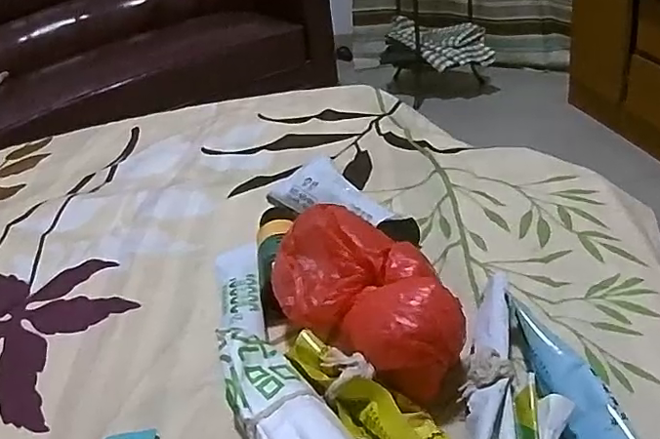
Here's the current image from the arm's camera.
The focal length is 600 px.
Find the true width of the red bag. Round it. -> 5 cm
